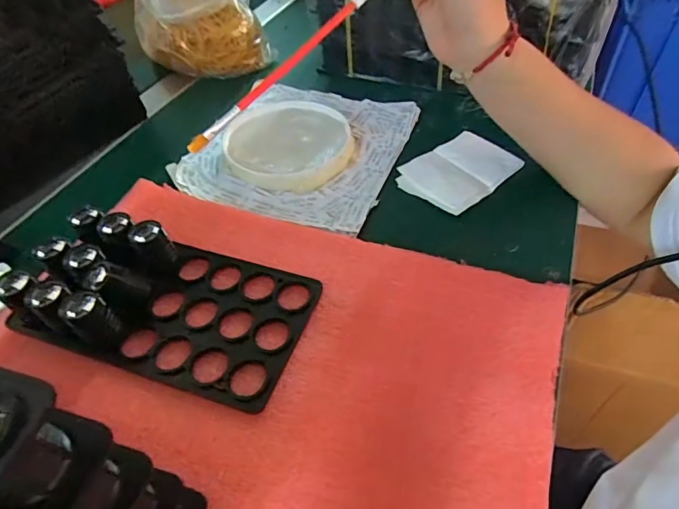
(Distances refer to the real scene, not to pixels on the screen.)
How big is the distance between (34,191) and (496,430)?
1.388 feet

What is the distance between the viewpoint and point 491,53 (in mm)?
307

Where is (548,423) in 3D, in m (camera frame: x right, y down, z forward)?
(0.118, 0.095, 0.241)

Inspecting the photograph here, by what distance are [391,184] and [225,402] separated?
22.7 centimetres

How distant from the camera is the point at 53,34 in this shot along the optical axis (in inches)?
15.62

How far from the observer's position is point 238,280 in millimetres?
327

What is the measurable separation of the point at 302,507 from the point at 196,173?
0.995 feet

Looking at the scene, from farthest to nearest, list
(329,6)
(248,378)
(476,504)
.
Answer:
(329,6) → (248,378) → (476,504)

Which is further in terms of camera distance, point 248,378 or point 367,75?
point 367,75

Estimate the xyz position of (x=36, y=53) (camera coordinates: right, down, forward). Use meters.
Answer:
(-0.251, -0.168, 0.390)

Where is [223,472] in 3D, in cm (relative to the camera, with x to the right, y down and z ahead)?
(-6.3, 12.0, 24.8)

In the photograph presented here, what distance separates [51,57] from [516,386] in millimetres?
454

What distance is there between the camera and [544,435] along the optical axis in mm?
237

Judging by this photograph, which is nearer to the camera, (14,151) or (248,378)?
(248,378)

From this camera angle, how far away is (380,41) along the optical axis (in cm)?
46.8

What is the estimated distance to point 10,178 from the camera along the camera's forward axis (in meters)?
0.395

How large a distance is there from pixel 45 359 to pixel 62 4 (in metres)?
0.302

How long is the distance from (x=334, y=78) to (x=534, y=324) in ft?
1.266

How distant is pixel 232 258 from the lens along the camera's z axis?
1.118 feet

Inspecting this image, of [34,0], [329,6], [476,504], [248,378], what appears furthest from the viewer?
[329,6]

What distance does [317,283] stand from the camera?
321mm

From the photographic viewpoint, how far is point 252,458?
252mm
